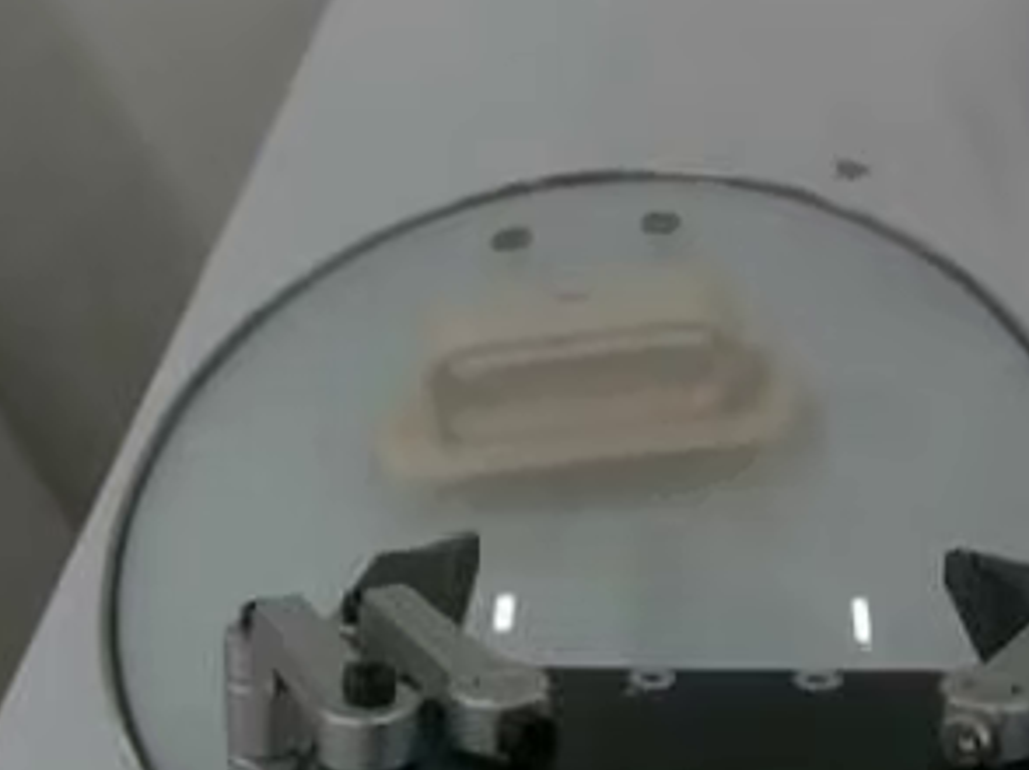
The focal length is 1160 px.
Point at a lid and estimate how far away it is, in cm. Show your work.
Location: (705, 558)
Opposite edges: (105, 636), (1021, 329)
Apparent size = sqrt((1021 - 105)**2 + (636 - 329)**2) = 966 px
Real size ~ 28.7 cm
Distance = focal length * real size / apparent size = 1160 * 28.7 / 966 = 34.5 cm
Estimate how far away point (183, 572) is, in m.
0.325
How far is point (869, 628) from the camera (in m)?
0.299
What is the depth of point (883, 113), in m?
0.473
